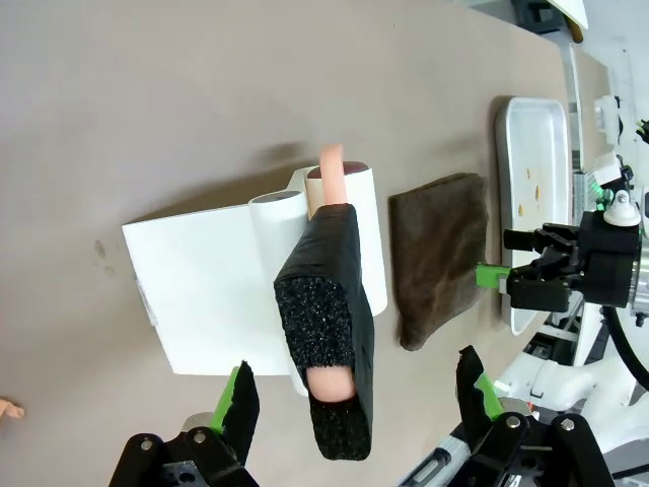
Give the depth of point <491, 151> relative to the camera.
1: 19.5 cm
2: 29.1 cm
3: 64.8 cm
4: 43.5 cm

4: 43.5 cm

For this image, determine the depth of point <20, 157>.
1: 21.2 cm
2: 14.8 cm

2: 14.8 cm

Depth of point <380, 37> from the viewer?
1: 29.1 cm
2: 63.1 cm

1: 29.1 cm

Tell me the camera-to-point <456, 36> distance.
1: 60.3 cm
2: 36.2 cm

2: 36.2 cm

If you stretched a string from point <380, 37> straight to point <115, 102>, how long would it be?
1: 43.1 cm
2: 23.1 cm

2: 23.1 cm

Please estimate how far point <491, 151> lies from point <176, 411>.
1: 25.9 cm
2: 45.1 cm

2: 45.1 cm

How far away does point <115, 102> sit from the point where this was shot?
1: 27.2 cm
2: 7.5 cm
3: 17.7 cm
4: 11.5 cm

3: 17.7 cm

